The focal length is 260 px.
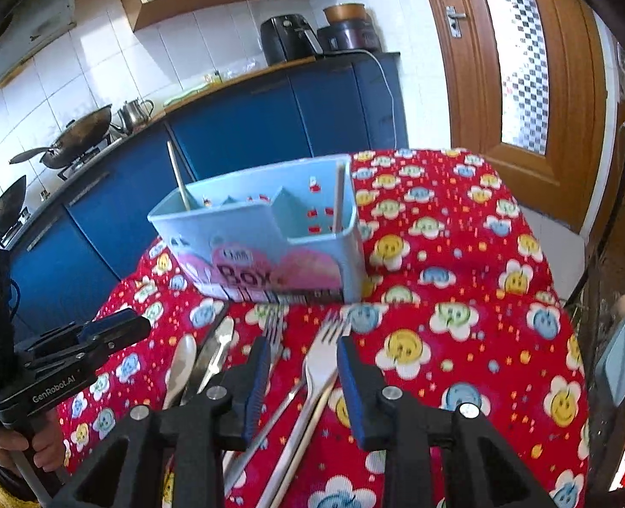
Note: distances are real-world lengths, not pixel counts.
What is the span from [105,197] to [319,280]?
2.309 feet

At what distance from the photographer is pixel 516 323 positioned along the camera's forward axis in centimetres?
15.8

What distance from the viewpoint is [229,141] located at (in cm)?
76.9

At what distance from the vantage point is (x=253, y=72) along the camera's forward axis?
700 millimetres

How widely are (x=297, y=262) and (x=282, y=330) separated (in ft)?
0.194

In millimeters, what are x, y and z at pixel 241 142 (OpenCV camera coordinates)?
(-232, -376, 800)

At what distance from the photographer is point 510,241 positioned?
0.221m

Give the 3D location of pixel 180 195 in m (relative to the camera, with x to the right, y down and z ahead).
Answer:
(-0.144, -0.068, 0.260)

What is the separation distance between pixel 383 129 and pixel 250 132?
2.584 feet

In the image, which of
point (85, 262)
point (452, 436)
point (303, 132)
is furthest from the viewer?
point (303, 132)

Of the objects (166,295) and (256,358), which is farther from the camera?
(166,295)

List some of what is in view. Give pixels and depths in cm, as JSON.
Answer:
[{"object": "knife", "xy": [217, 343], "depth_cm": 21.7}, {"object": "box", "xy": [259, 242], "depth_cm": 19.4}, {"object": "white fork", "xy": [322, 366], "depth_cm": 17.0}]

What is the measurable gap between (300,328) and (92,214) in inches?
28.19

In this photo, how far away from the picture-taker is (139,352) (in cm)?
23.4

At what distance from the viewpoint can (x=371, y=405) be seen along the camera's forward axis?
0.072 meters

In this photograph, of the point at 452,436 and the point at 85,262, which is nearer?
the point at 452,436

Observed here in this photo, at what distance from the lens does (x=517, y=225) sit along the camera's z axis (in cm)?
23.5

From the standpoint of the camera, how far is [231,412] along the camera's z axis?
6.8 centimetres
